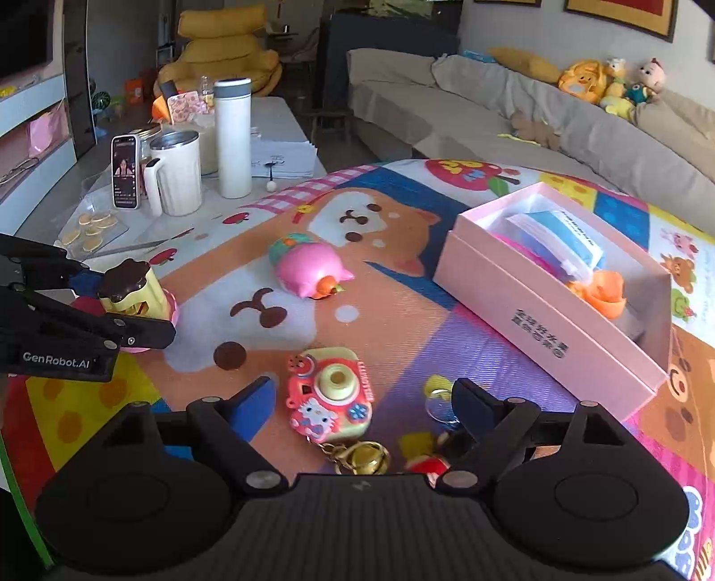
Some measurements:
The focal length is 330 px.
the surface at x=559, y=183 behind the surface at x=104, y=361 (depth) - 31 cm.
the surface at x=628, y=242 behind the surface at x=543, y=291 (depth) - 7 cm.
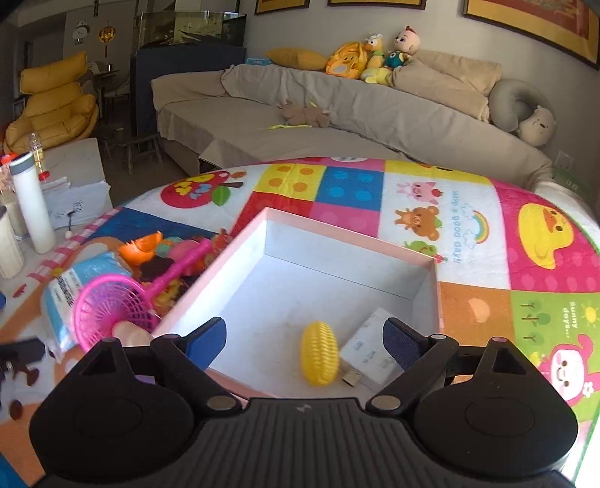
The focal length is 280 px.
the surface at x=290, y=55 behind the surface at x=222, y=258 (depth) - 115 cm.
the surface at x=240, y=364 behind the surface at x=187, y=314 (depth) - 3 cm.
